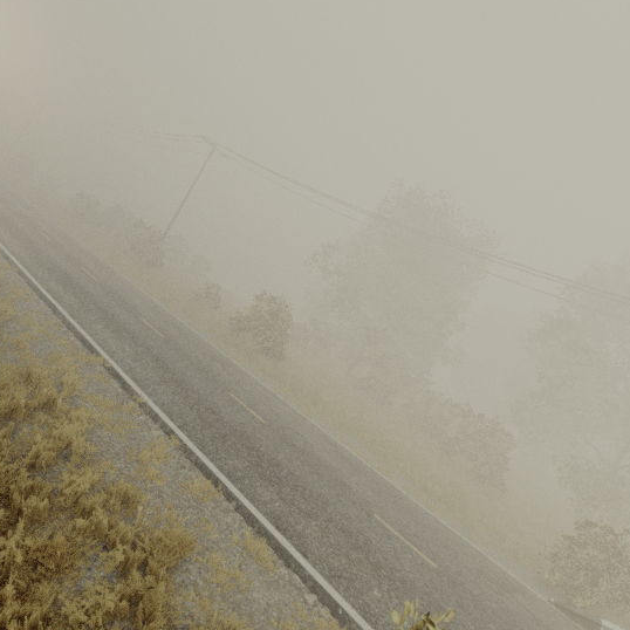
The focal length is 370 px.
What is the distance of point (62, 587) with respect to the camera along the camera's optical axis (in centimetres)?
472

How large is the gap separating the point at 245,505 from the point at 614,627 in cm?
1103

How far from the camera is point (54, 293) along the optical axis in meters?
13.2

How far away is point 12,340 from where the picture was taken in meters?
9.11

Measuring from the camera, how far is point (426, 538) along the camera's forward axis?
10895 mm

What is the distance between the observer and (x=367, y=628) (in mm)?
6674

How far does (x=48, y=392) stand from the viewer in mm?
7446

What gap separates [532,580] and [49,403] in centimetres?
1501

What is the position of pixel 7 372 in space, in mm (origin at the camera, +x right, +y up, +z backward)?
(-5940, -1114, -6928)

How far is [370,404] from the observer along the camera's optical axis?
2572 cm

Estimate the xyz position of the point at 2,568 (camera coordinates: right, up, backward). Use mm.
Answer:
(-3709, -2996, -4394)

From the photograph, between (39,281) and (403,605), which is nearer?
(403,605)

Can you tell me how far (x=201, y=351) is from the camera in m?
16.0

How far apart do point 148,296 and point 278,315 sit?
24.9 feet

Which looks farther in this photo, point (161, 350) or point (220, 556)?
point (161, 350)

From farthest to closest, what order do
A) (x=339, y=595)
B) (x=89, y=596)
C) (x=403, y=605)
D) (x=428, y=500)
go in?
1. (x=428, y=500)
2. (x=403, y=605)
3. (x=339, y=595)
4. (x=89, y=596)

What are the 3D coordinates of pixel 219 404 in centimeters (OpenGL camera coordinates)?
(-302, -277, -1170)

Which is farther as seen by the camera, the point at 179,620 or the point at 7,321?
the point at 7,321

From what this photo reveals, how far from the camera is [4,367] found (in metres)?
7.80

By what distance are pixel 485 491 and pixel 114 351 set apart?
60.6 feet

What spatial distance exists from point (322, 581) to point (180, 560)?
2889 mm

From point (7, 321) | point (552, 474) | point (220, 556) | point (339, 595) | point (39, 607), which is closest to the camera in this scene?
point (39, 607)
